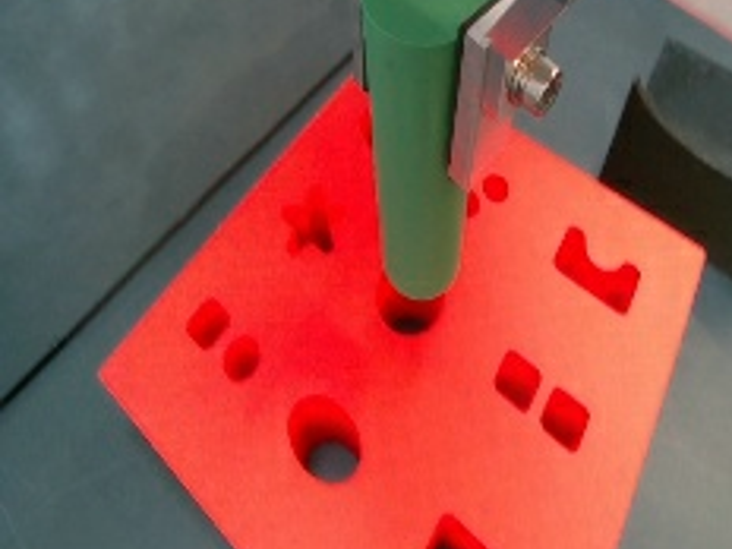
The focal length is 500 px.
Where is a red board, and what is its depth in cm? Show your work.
Pixel: (512, 433)
Edge pixels: (162, 296), (646, 449)
Apparent size = sqrt((646 - 162)^2 + (449 - 296)^2) = 508 px
Real size ≈ 24.5 cm
Depth = focal length * real size / apparent size = 500 * 24.5 / 508 = 24.1 cm
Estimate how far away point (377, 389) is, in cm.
23.6
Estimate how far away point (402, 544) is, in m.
0.205
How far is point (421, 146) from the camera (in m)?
0.136
